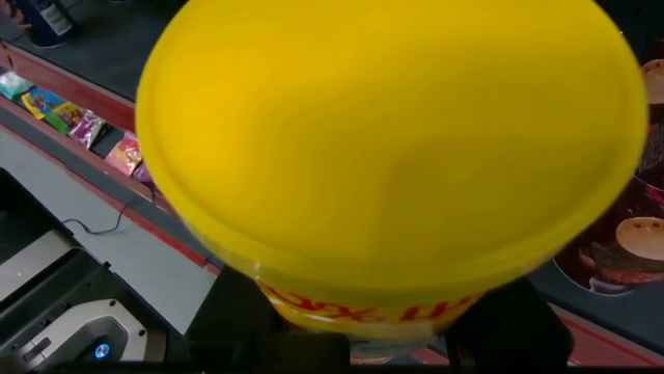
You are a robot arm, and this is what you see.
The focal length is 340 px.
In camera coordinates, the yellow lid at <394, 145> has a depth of 54 mm.
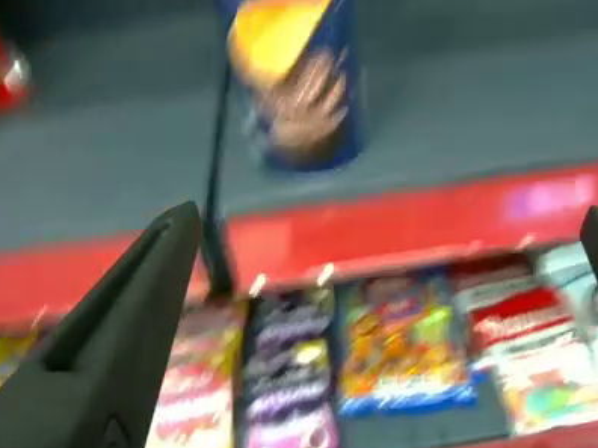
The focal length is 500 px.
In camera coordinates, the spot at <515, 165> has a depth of 263 mm.
